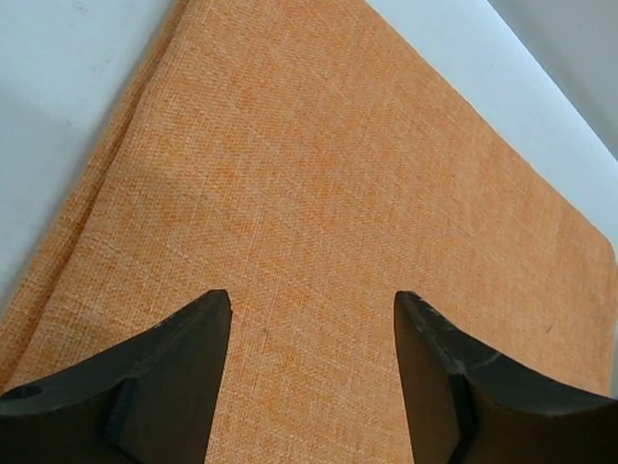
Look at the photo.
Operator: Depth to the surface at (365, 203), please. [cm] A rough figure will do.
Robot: It's about 29 cm away.
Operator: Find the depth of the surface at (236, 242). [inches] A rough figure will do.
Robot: 9 in, roughly.
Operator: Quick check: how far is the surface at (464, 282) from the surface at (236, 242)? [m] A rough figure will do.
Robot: Roughly 0.18 m.
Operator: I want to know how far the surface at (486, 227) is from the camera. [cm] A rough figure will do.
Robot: That's 37 cm.
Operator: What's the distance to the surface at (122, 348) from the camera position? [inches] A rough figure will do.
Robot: The depth is 4 in.
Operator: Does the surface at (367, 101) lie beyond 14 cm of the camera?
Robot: yes
